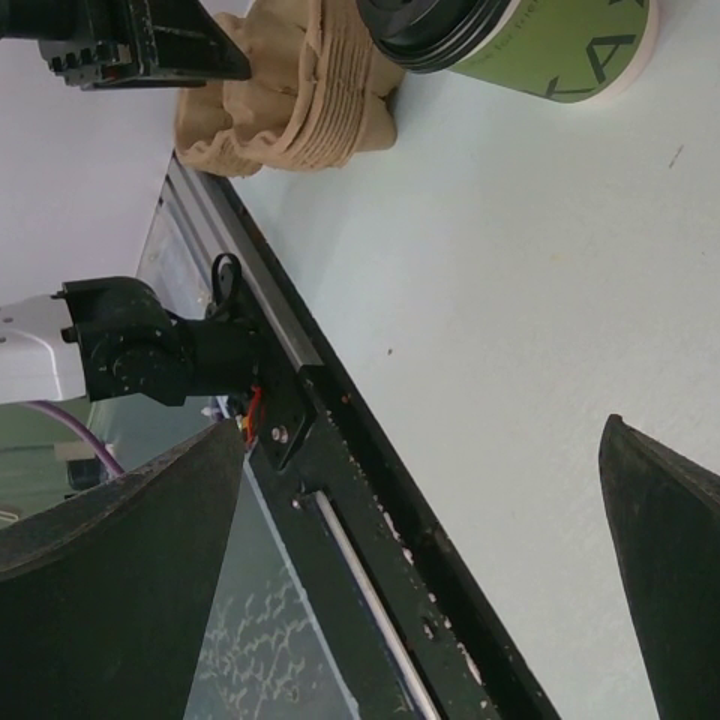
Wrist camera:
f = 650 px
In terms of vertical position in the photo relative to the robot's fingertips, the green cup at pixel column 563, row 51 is further up.
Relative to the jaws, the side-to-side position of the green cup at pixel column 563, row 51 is 57 mm right.
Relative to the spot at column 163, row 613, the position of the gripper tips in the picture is higher.
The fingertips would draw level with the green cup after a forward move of 177 mm.
